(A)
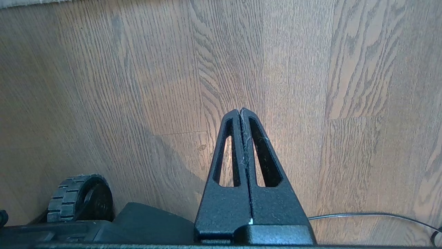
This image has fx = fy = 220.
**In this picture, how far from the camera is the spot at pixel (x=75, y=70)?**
0.425 metres

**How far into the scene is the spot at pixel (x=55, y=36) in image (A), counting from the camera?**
0.400 metres

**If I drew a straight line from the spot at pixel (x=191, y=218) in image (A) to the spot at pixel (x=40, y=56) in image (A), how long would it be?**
0.478 metres

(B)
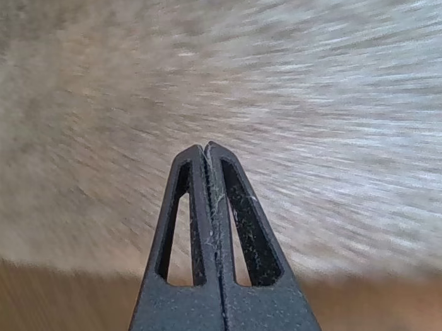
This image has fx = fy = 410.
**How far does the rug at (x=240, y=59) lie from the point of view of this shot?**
0.150 metres

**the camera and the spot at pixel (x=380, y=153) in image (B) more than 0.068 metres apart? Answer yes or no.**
Yes

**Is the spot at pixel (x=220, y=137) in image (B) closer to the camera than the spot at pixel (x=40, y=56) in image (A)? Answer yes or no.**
Yes

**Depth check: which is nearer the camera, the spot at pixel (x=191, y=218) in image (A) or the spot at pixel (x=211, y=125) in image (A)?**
The spot at pixel (x=211, y=125) in image (A)

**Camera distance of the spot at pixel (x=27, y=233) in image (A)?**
0.345 metres

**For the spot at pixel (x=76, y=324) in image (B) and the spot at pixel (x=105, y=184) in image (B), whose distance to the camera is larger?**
The spot at pixel (x=76, y=324) in image (B)

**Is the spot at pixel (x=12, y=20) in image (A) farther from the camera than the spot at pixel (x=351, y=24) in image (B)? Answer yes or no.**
Yes

